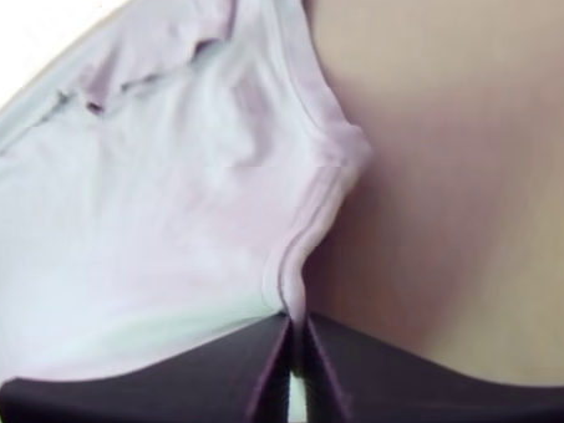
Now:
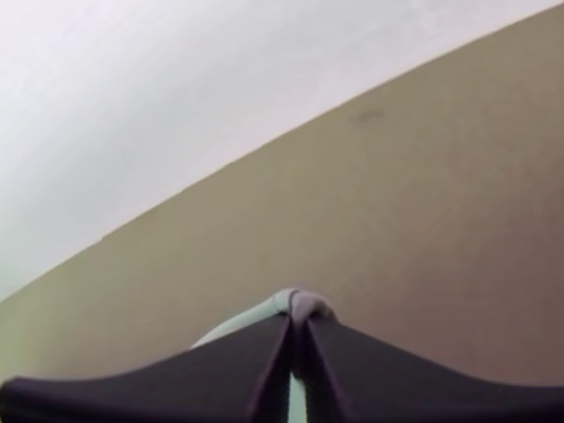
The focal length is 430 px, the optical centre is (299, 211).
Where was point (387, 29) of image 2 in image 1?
out of view
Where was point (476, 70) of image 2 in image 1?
out of view
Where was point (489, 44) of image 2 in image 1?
out of view
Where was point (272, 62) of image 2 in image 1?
out of view
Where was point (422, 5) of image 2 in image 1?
out of view
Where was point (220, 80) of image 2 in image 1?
out of view
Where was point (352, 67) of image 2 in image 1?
out of view
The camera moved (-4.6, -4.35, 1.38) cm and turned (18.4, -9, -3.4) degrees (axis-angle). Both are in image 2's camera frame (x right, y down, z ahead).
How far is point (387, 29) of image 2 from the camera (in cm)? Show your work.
Match in image 1: out of view, so can't triangulate
Estimated depth: about 41.0 cm
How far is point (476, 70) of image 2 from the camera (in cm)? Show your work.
Match in image 1: out of view, so can't triangulate
Estimated depth: about 36.5 cm
